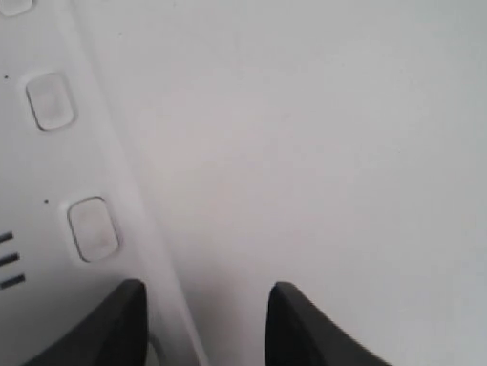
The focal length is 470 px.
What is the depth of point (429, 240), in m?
0.148
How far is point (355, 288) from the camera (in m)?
0.145
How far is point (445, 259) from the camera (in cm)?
14.6
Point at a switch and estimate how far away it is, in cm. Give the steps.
Pixel: (92, 226)
Edges: (83, 201), (102, 258)
Apparent span = √((102 − 83)² + (258 − 201)²) = 60 px
Real span ≈ 1.8 cm
Depth = focal length × real span / apparent span = 470 × 1.8 / 60 = 14.1 cm
